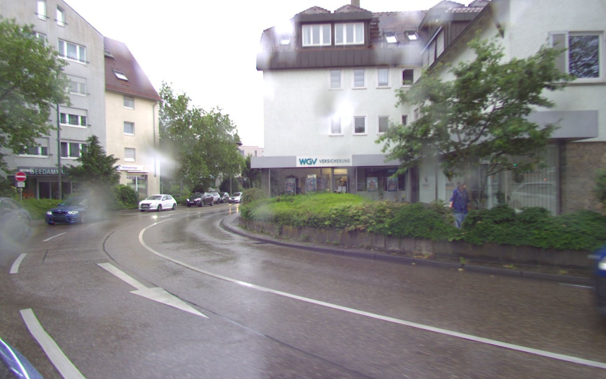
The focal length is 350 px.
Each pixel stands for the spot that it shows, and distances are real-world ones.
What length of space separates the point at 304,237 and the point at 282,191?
11.2m

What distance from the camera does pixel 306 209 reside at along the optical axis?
494 inches

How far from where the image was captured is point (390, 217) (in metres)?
9.00

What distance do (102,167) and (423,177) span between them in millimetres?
24150

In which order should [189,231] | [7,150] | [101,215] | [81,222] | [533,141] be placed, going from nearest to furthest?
1. [533,141]
2. [189,231]
3. [81,222]
4. [101,215]
5. [7,150]

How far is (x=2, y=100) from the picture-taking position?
2038cm

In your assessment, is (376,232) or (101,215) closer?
(376,232)

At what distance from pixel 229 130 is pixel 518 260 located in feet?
162

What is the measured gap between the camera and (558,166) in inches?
412

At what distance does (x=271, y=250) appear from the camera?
13.0 m

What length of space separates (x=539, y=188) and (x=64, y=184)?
3489 centimetres

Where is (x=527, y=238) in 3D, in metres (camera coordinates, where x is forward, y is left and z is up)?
(6.70, -4.23, -0.91)

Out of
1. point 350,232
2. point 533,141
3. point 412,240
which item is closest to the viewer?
point 533,141

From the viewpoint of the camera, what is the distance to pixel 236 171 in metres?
54.3

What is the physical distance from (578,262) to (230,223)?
1628 centimetres

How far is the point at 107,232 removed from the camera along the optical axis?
15586mm

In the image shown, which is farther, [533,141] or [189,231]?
[189,231]

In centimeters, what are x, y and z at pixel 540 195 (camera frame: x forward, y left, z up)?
(1095, -730, -17)

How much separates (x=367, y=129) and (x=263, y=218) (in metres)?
10.5

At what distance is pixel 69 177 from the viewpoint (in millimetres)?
28936

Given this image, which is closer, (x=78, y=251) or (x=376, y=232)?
(x=376, y=232)

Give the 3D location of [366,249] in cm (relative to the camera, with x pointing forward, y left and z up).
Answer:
(916, -164, -151)

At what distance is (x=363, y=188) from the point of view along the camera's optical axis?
23849mm
